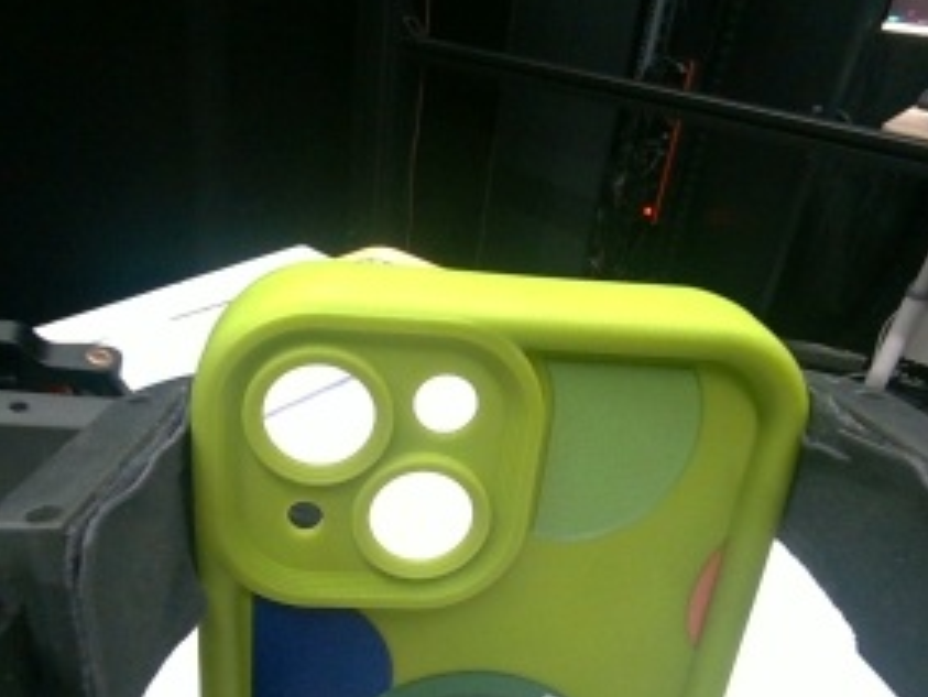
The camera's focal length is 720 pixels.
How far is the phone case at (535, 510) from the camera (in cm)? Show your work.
Real span ~ 7.0 cm
Endpoints: (196, 510), (784, 510)
Span in pixels = 784 - 196 = 588 px
Distance = focal length * real span / span in pixels = 720 * 7.0 / 588 = 8.6 cm
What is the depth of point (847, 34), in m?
1.330
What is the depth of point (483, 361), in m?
0.081
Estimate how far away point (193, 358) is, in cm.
44.9
